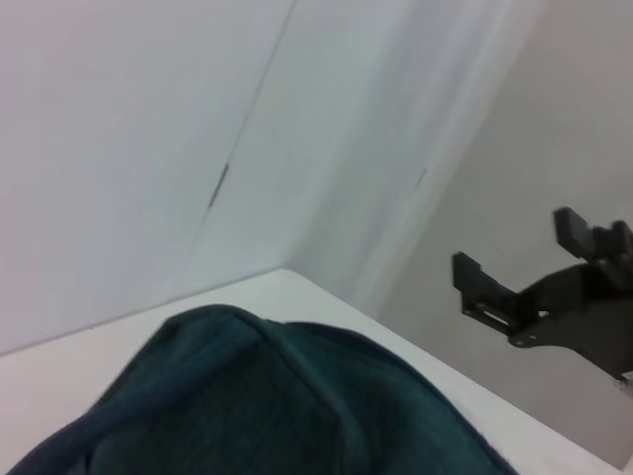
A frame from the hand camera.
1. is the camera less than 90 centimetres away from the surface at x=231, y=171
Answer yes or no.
yes
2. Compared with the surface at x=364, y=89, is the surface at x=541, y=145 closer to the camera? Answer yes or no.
no
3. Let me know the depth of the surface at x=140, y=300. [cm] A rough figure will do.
58
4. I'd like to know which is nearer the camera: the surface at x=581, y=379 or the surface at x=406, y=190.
surface at x=406, y=190
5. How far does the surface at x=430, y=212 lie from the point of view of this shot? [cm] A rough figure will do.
149
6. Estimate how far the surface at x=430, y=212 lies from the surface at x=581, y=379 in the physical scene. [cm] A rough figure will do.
49
